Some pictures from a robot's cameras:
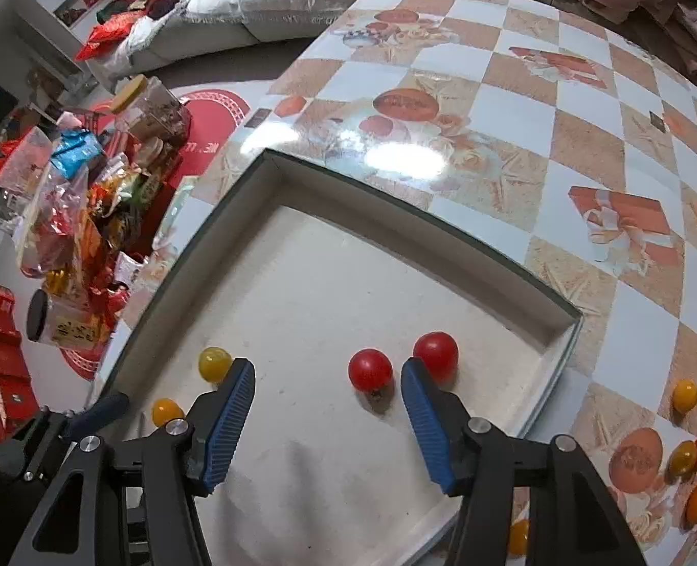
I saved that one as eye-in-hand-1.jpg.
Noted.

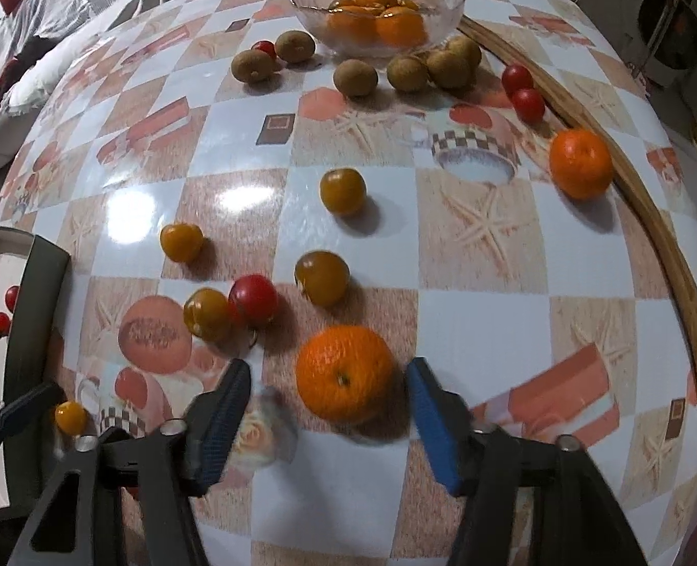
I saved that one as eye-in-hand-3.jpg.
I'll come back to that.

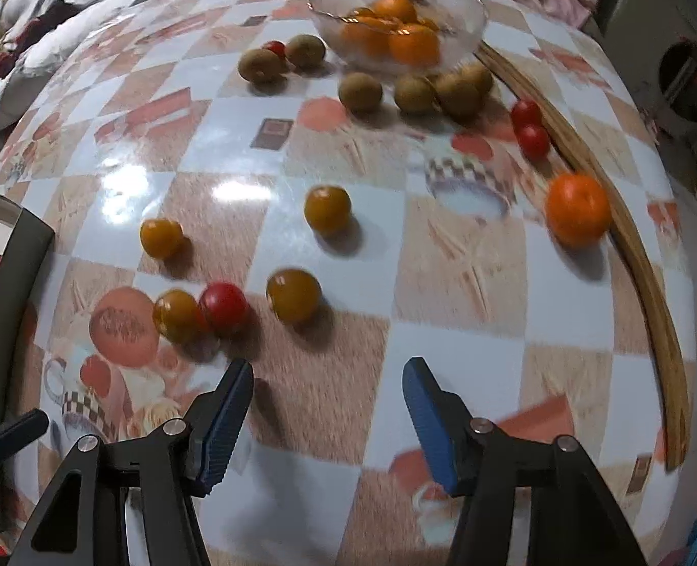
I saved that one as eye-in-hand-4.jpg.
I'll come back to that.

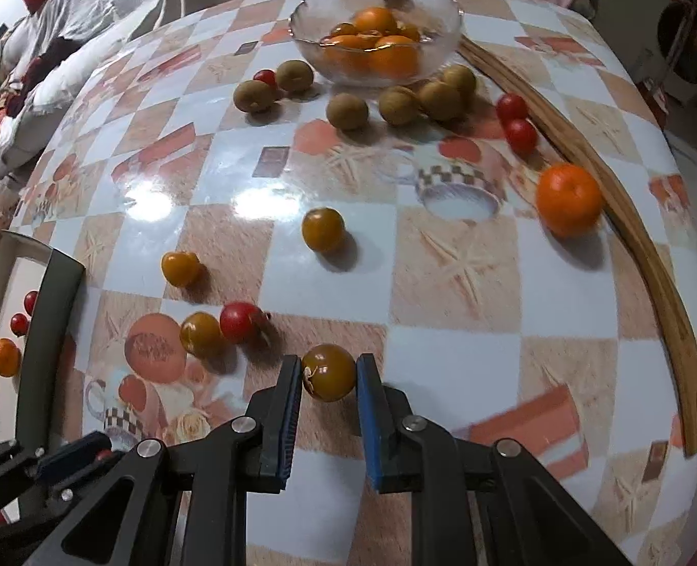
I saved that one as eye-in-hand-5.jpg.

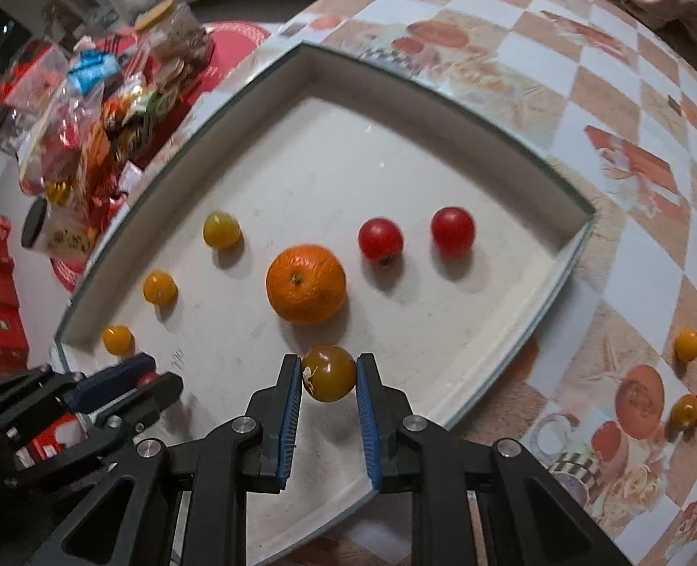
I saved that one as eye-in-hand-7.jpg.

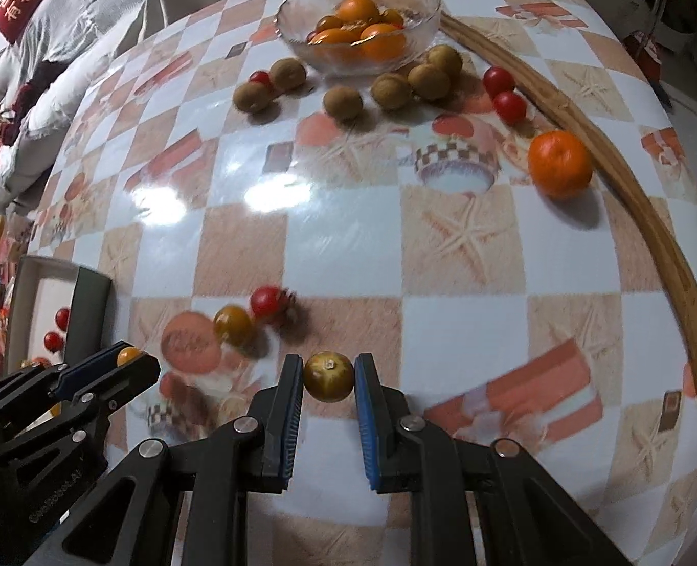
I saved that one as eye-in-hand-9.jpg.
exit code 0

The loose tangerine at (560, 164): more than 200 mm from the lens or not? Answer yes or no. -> no
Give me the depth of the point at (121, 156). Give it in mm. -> about 248 mm
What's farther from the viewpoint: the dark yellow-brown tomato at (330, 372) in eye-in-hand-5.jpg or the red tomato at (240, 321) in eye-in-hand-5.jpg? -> the red tomato
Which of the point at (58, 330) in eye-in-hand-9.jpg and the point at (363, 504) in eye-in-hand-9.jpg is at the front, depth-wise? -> the point at (363, 504) in eye-in-hand-9.jpg
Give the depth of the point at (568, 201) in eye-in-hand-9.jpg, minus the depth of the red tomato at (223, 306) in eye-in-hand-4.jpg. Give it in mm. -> 31 mm
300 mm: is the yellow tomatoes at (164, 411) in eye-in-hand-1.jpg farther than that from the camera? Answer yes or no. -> no
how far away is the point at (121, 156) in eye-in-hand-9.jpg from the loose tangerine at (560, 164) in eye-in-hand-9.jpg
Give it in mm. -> about 374 mm
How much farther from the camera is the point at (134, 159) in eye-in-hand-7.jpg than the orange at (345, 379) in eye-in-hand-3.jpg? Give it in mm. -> 319 mm
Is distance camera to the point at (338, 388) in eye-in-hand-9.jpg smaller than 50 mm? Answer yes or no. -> no
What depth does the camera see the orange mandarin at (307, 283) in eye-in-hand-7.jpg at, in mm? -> about 130 mm
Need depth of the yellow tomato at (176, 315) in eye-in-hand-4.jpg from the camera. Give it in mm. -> about 114 mm
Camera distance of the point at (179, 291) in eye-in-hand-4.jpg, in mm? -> about 120 mm
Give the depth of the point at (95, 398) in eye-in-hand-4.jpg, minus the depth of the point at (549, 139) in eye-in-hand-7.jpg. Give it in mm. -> -38 mm
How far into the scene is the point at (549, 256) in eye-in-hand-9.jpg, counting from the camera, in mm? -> about 144 mm
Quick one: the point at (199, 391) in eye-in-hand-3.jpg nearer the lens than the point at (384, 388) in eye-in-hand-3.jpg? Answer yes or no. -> no
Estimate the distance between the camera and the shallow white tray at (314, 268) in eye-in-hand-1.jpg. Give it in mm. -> about 190 mm
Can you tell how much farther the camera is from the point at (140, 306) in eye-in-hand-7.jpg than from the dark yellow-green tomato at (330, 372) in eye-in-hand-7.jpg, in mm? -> about 68 mm
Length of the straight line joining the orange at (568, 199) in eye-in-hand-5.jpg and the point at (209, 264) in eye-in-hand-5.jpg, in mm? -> about 194 mm
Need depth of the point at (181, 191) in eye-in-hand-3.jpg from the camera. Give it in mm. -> about 161 mm
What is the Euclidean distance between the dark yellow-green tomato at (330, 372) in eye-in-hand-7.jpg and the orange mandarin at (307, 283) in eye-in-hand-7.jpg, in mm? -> about 38 mm
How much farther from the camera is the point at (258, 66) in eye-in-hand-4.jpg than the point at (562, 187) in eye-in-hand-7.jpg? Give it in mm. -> 41 mm
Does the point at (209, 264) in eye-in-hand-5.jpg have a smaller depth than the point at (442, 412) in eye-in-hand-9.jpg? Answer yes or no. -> no
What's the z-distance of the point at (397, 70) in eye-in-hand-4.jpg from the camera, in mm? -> about 166 mm
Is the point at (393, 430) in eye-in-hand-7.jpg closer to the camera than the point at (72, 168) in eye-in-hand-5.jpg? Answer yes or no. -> yes
